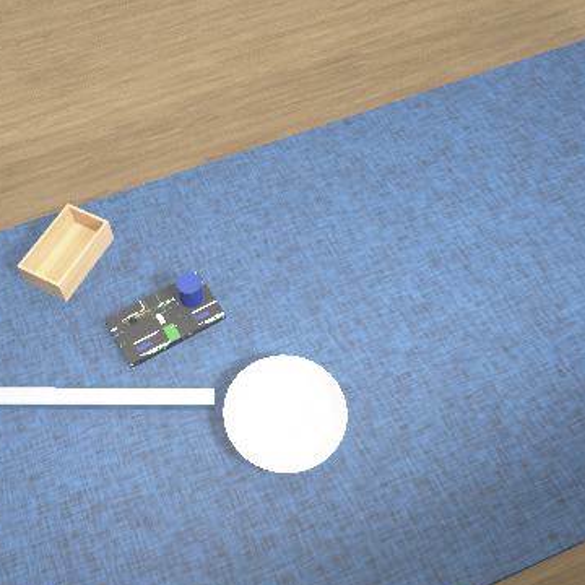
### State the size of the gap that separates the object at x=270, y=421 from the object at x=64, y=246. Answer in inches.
8.9

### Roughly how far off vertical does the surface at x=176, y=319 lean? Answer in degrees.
90

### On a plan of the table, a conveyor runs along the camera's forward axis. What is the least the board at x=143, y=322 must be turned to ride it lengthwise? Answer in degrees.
54

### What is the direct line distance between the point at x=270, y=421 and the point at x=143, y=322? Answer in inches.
7.1

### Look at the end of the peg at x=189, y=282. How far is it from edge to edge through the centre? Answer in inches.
1.1

